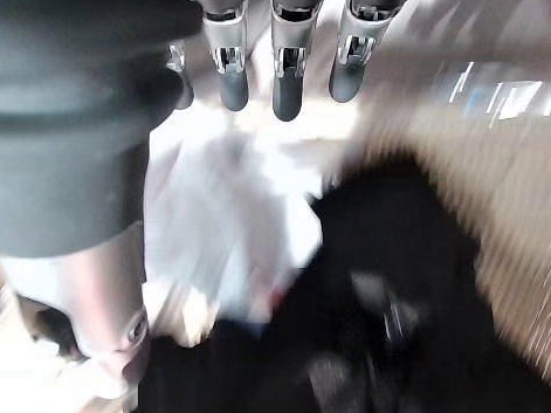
Question: Which of these two is further from the camera: the spot at <128, 122>, the spot at <463, 9>?
Answer: The spot at <463, 9>

Question: Which of these two is further from the camera: the spot at <461, 243>, the spot at <147, 404>?
Answer: The spot at <461, 243>

Question: Which of these two is further from the camera: the spot at <87, 284>, the spot at <483, 207>?
Answer: The spot at <483, 207>

